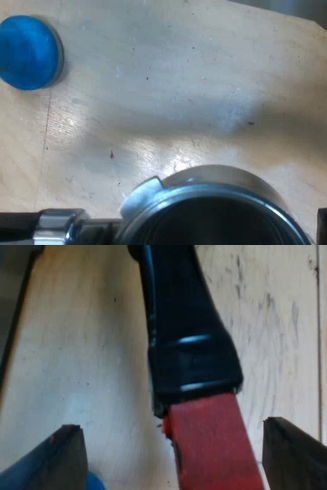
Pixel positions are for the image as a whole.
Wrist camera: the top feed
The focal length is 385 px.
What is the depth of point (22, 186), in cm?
30.2
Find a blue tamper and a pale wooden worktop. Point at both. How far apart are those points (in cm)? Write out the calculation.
Blue tamper: at (28, 51), depth ~ 25.1 cm
Pale wooden worktop: at (189, 82), depth ~ 25.5 cm
Difference in the image plane ~ 10.5 cm
Depth difference = 25.5 - 25.1 = 0.4 cm
Straight-line distance = sqrt(difference in the image plane**2 + depth difference**2) = sqrt(10.5**2 + 0.4**2) = 10.5 cm
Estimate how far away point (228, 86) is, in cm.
24.9
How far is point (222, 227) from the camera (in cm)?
12.8
